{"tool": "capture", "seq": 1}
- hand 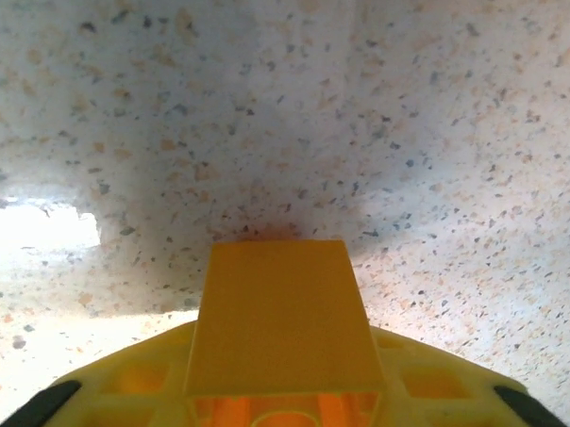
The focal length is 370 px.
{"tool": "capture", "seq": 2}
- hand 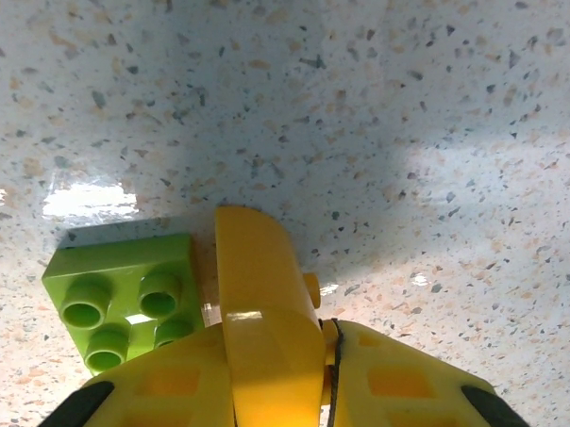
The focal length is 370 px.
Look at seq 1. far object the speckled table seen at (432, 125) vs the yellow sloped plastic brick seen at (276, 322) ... The speckled table
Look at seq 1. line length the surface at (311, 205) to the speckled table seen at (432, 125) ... 0.037 metres
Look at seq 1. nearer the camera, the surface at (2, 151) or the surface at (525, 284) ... The surface at (2, 151)
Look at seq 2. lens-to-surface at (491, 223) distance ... 0.105 metres
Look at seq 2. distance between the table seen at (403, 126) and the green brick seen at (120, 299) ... 0.075 metres
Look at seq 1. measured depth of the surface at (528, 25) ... 0.086 metres
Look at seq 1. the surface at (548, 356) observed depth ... 0.186 metres
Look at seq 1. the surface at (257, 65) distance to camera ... 0.073 metres
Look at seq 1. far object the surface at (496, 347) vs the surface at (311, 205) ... The surface at (496, 347)
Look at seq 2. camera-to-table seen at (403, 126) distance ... 0.083 metres
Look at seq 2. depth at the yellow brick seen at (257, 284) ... 0.070 metres
